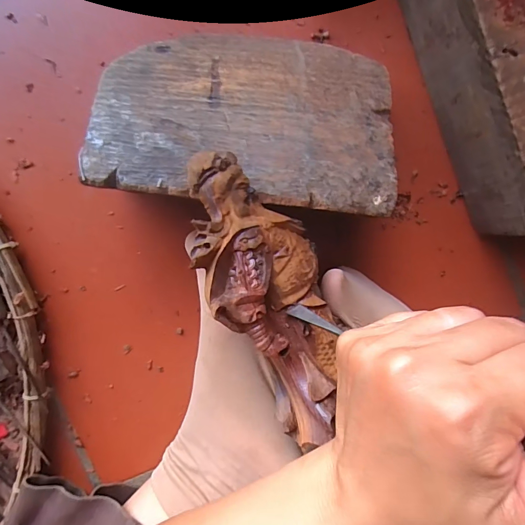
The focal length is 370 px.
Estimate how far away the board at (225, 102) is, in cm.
25.2
